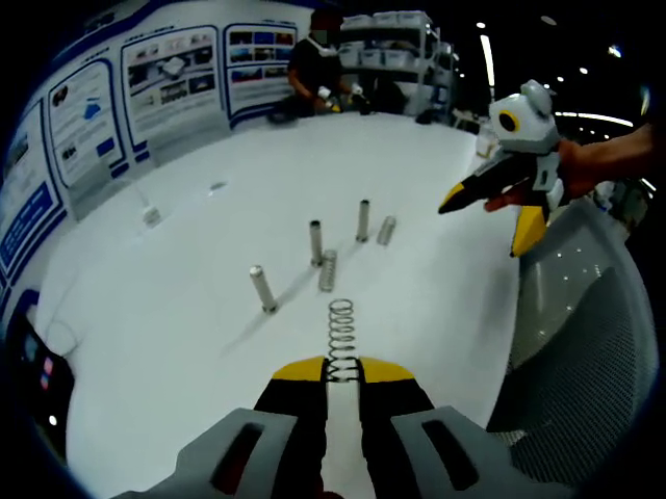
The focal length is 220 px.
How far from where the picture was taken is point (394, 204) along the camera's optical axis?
14.53 inches

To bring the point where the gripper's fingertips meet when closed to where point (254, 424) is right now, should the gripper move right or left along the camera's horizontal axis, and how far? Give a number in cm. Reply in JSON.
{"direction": "left", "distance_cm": 2.8}

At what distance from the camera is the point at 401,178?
0.46m

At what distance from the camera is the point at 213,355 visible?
0.565 feet

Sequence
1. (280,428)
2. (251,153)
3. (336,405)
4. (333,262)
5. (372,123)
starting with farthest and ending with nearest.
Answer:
(372,123), (251,153), (333,262), (336,405), (280,428)

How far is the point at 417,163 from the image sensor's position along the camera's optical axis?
21.32 inches

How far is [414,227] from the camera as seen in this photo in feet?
1.05

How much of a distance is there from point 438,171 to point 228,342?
1.928 ft

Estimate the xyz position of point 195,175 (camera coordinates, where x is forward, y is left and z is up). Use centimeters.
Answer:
(51.5, 41.2, 23.2)

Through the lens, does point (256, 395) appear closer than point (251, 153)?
Yes

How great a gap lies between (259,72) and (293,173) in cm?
222.4

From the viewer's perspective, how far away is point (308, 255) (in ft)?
0.90

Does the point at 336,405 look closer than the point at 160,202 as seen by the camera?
Yes

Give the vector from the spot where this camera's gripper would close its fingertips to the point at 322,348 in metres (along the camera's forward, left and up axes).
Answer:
(0.070, 0.017, -0.026)

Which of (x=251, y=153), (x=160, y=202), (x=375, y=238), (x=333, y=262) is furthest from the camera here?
(x=251, y=153)

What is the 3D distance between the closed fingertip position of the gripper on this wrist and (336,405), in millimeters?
70

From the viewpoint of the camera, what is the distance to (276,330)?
0.20m

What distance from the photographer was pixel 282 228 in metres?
0.32

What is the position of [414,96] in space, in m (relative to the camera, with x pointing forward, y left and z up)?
(1.746, -0.800, 1.640)

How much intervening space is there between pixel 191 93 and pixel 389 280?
2251 mm

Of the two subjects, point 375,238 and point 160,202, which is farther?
point 160,202

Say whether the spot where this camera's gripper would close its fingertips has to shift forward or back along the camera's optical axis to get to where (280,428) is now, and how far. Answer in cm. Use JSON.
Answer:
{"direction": "back", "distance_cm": 6.8}

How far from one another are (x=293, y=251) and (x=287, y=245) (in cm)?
1.4

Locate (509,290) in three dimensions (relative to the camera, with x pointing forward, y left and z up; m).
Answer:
(0.225, -0.229, -0.047)

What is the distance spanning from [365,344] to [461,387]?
0.10 meters

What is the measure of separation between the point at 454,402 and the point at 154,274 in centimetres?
39.4

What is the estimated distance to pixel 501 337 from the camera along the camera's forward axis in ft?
0.59
